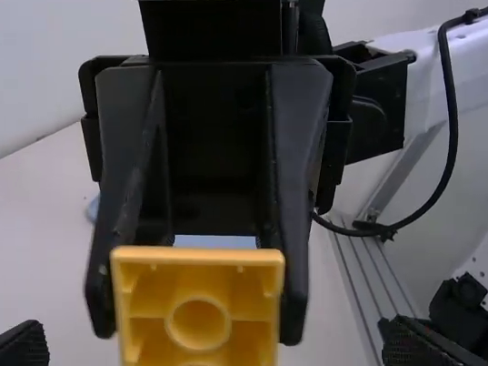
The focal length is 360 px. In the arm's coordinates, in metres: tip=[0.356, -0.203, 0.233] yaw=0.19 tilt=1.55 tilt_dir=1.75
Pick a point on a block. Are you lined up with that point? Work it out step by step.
Block: pixel (199, 337)
Going straight down, the gripper lands at: (216, 338)
Error right in the picture ~ -0.011 m
Error up in the picture ~ -0.021 m
Picture right, in the arm's axes = (cos(yaw), sin(yaw)) = (cos(0.19), sin(0.19)) = (0.982, 0.189)
Picture up, in the arm's axes = (-sin(yaw), cos(yaw)) = (-0.189, 0.982)
Move = error right * picture right + error up * picture up = -0.011 * (0.982, 0.189) + (-0.021) * (-0.189, 0.982) = (-0.007, -0.023) m
Goal = tip + move = (0.356, -0.203) + (-0.007, -0.023) = (0.349, -0.226) m
Length of the move = sqrt((-0.007)**2 + (-0.023)**2) = 0.024 m
Lined up (within 0.02 m)? 0.024 >= 0.02, so no
